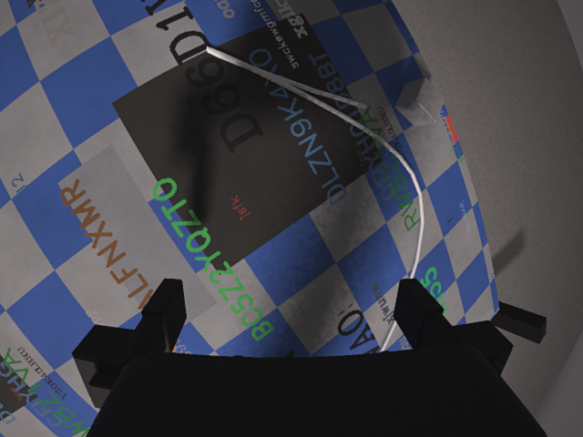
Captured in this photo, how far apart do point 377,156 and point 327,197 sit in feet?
0.16

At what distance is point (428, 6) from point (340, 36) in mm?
1588

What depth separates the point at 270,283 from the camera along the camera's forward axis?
0.613 ft

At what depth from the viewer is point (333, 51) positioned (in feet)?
0.61

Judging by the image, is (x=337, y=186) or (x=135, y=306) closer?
(x=135, y=306)

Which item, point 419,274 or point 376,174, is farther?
point 419,274

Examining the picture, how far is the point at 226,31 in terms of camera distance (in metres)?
0.16

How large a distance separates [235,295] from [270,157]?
0.274 ft

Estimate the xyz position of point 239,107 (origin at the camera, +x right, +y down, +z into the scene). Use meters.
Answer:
(-0.029, -0.063, 0.168)

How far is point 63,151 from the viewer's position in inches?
5.24

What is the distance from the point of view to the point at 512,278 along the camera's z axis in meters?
1.75

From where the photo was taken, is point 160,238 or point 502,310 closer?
point 160,238

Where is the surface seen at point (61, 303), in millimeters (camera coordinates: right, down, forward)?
(-131, 49, 139)

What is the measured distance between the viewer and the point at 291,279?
192mm

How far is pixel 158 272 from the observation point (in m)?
0.16

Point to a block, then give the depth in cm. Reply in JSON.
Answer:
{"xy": [420, 102], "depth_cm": 18.9}

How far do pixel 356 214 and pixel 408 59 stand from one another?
13.1 cm

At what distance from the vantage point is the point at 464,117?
138.2 centimetres
